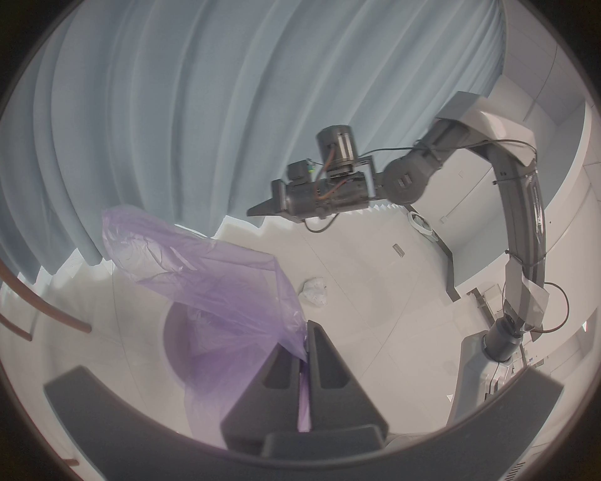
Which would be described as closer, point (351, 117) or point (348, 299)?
point (351, 117)

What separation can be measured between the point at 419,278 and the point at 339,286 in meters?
0.861

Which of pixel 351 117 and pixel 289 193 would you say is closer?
pixel 289 193

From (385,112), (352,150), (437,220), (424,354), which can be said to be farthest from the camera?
(437,220)

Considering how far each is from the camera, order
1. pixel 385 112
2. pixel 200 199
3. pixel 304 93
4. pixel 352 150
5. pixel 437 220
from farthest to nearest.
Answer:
pixel 437 220, pixel 385 112, pixel 200 199, pixel 304 93, pixel 352 150

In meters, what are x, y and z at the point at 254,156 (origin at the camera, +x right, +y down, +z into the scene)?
(-0.146, -0.274, 0.477)

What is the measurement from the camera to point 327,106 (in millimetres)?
443

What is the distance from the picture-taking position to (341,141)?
197 millimetres

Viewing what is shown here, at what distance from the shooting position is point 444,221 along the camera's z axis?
1843 millimetres

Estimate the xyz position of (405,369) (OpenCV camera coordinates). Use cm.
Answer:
(49.0, 59.4, 53.4)

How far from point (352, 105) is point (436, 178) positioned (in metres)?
2.248

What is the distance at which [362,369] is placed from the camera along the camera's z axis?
48.5cm

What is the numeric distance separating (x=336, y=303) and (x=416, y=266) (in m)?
0.992

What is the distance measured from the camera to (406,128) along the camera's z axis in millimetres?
720

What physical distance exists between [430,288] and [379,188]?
1.370 metres

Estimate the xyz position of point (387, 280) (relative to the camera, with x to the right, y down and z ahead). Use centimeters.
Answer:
(52.3, 23.9, 88.2)

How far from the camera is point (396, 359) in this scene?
1.833ft

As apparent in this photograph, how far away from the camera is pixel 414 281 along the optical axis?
1.016m

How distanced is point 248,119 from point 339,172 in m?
0.382

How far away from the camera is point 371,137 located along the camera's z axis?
608mm

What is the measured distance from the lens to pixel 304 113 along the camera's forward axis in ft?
1.245

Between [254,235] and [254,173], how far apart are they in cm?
27.6

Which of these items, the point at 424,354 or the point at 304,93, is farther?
the point at 424,354
